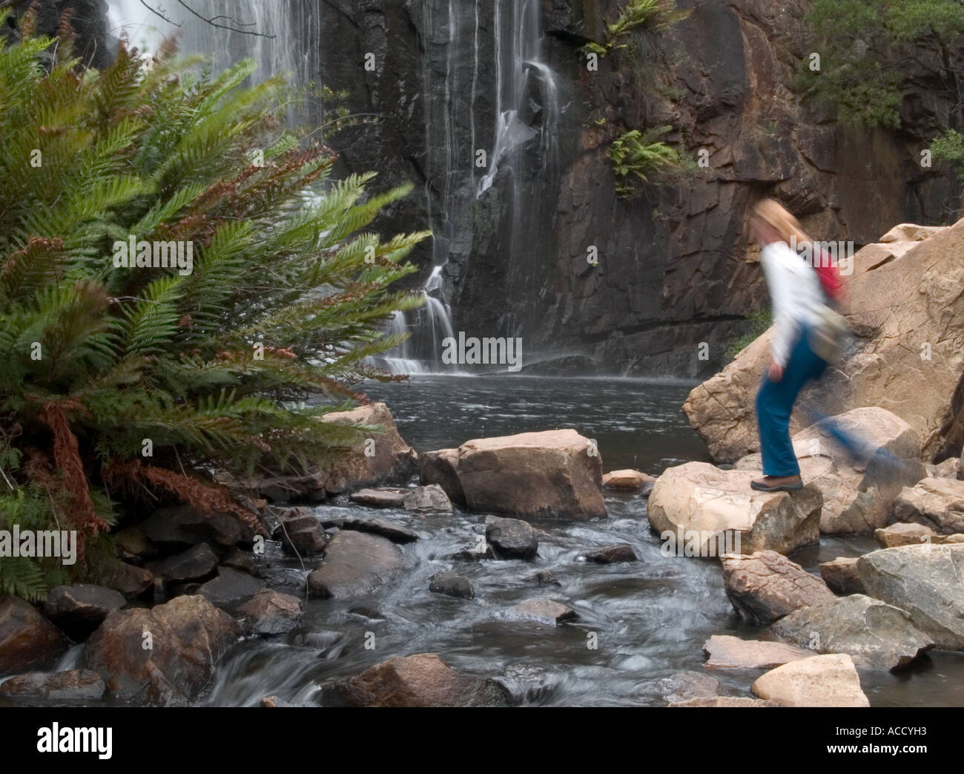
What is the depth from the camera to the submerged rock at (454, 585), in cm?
581.6
